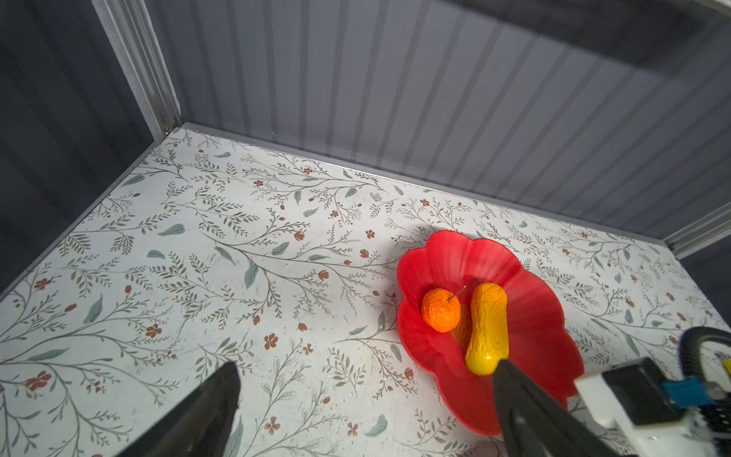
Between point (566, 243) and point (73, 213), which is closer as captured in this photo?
point (73, 213)

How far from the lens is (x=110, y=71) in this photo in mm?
379

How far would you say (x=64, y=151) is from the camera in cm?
34.4

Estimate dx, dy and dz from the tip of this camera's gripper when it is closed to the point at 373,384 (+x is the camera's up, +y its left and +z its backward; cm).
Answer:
(-12.3, -1.0, -20.7)

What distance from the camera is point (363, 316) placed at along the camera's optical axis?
0.35 metres

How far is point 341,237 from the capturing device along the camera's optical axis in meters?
0.42

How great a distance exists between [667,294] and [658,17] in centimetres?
46.3

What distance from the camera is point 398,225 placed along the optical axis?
45.9 cm

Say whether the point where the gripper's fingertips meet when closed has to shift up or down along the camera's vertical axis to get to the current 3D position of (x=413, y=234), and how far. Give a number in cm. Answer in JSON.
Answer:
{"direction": "up", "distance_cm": 4.0}

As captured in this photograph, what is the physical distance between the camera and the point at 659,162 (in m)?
0.50

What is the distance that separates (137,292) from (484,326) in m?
0.43

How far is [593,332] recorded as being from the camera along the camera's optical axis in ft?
1.36

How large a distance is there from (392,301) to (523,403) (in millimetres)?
297

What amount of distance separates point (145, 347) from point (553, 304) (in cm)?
51.4

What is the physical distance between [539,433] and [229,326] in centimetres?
32.0

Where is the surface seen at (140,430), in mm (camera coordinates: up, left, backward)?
(-178, 211, -239)

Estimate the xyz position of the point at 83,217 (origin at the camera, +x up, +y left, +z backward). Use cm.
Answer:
(1.3, 38.0, -34.5)

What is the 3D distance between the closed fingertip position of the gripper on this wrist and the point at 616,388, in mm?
190

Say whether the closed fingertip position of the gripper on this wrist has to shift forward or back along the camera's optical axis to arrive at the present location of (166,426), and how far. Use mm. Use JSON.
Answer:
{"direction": "back", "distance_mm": 30}

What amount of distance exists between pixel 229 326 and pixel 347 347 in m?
0.14

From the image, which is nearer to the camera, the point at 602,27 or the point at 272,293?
the point at 272,293

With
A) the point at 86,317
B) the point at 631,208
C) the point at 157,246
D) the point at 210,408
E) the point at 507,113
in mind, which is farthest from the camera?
the point at 631,208

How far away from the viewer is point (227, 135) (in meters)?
0.50

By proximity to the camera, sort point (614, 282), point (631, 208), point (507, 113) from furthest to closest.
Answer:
1. point (631, 208)
2. point (614, 282)
3. point (507, 113)

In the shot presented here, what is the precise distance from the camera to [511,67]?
1.334 ft

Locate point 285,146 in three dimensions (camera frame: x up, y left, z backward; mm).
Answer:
(164, 170, -549)

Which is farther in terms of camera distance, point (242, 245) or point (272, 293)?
point (242, 245)
